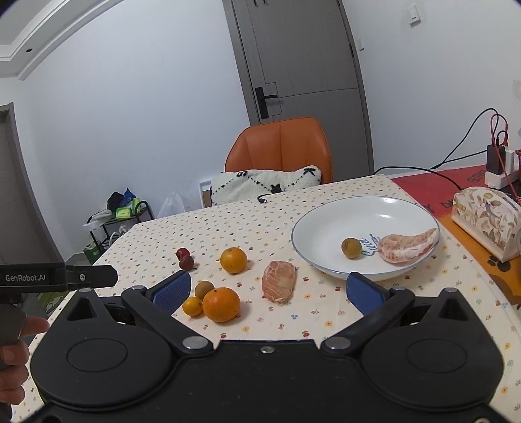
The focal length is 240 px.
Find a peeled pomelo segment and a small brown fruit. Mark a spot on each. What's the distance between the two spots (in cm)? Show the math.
Peeled pomelo segment: at (407, 246), depth ~ 25.5 cm
Small brown fruit: at (351, 247), depth ~ 30.8 cm
Difference across the image ~ 5.7 cm
Depth difference = 30.8 - 25.5 = 5.3 cm
Total distance = sqrt(difference across the image**2 + depth difference**2) = sqrt(5.7**2 + 5.3**2) = 7.8 cm
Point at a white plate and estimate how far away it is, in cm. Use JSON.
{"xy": [326, 228], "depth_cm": 38.4}
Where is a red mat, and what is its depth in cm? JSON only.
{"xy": [433, 185], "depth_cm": 47.4}
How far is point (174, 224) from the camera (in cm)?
58.8
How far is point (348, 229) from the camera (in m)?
0.379
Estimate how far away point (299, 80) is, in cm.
158.1
